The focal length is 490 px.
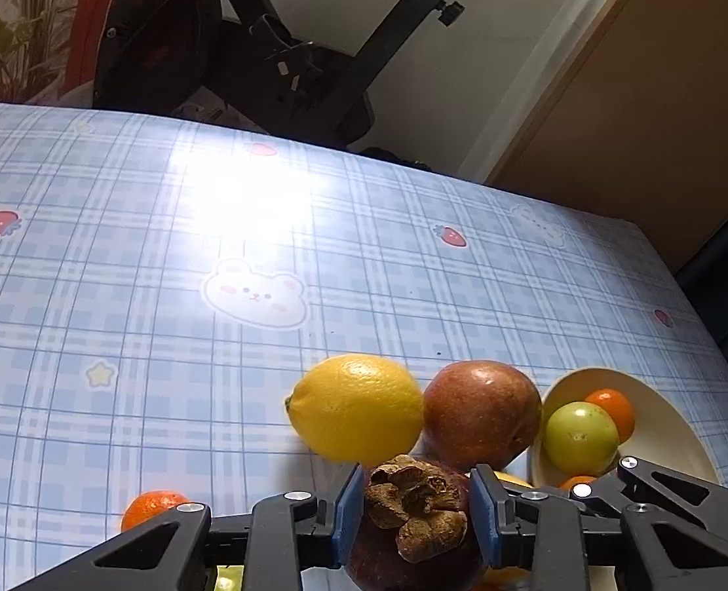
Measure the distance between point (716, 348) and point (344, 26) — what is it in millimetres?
1147

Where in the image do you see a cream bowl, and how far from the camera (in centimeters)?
[668,432], 31.6 centimeters

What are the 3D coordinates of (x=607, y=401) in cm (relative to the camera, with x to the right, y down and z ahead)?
(16.1, 6.8, 29.2)

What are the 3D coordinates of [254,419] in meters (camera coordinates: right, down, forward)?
(-0.057, 0.063, 0.244)

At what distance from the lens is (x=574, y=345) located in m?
0.379

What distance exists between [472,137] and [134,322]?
1.215 m

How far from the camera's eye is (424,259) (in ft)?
1.263

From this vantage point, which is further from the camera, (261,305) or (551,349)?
(551,349)

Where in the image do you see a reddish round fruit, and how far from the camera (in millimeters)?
(481, 416), 224 millimeters

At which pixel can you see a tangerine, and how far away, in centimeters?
(611, 409), 28.8 centimeters

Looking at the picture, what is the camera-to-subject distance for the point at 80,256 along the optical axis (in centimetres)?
27.4

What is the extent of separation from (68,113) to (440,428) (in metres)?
0.417

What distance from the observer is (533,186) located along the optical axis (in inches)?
25.79

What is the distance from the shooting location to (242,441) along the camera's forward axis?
0.234 meters

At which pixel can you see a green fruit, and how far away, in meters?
[579,435], 0.256 meters

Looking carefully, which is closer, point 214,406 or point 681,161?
point 214,406

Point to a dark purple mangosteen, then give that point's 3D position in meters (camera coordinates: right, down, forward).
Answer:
[418,563], at (0.014, 0.075, 0.123)

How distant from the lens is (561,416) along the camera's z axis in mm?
271

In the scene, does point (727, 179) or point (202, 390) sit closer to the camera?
point (202, 390)

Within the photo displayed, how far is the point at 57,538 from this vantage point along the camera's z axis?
0.551ft

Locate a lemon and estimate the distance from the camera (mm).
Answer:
(356,407), 211 mm

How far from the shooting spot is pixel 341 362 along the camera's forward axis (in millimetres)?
222

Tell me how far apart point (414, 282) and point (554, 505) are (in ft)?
0.905
